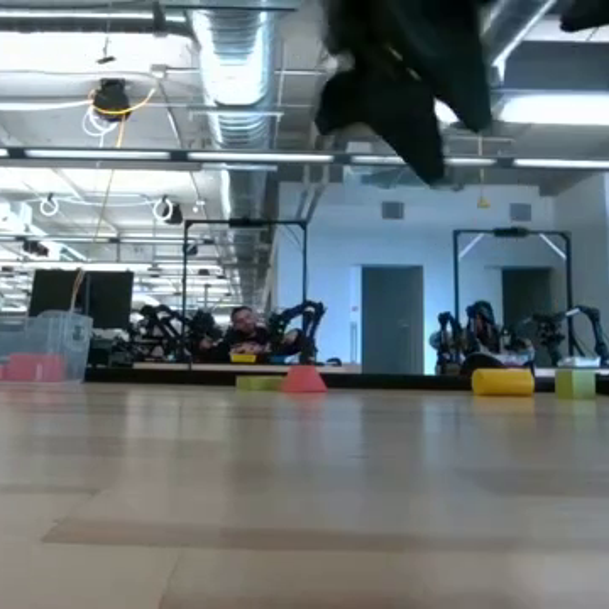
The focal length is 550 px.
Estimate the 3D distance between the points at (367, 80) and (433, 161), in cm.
6.5
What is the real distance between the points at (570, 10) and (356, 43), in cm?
20.3
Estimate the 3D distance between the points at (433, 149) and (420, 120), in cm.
2.0
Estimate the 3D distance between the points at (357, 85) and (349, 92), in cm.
0.6
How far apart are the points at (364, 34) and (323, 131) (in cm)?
8.2
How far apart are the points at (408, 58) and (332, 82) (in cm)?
10.2
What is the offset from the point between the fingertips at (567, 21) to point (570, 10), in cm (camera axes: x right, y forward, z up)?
-0.1, -0.6, 0.4
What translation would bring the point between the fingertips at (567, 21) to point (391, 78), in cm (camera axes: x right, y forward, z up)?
-14.6, -7.1, -7.1
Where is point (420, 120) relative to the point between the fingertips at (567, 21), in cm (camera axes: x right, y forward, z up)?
-13.3, -8.4, -10.0
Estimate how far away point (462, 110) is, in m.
0.25
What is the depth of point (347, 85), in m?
0.33
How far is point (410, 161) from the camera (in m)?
0.31
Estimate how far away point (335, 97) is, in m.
0.35
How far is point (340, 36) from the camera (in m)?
0.30
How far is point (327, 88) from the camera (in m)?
0.34
